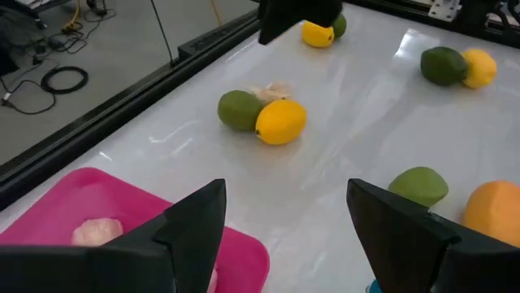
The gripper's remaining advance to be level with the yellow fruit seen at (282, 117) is 0.21 m.
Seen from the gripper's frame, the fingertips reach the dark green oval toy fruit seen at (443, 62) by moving 0.27 m to the right, 0.04 m up and 0.34 m forward.
